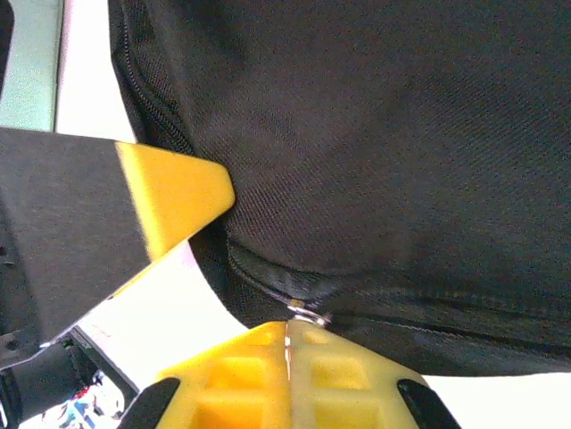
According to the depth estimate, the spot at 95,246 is 9.5 centimeters from the camera.
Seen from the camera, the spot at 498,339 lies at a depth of 12.3 centimeters.
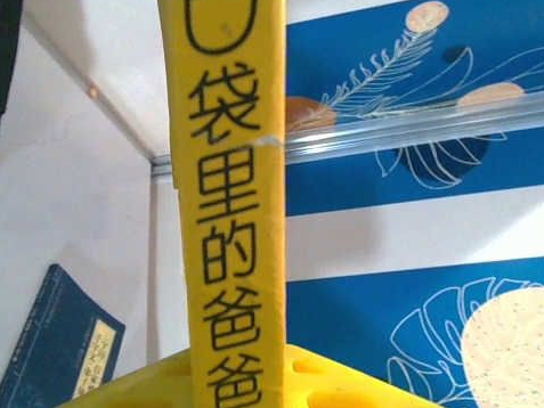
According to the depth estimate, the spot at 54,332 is 42.0 centimeters from the camera.
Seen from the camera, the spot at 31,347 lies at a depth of 38.8 centimeters.
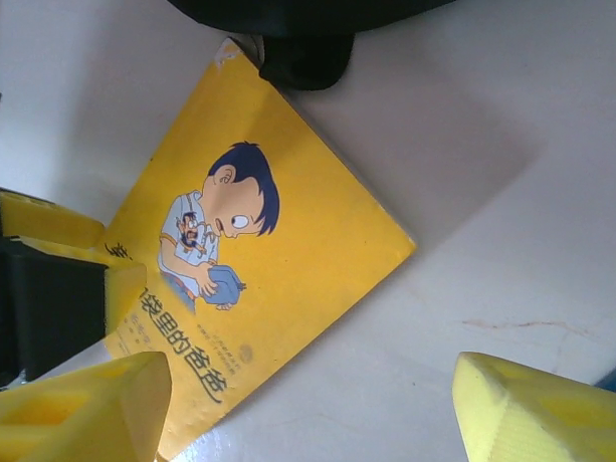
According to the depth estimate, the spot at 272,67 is 18.8 centimeters from the camera.
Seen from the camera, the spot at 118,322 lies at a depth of 19.2 centimeters.
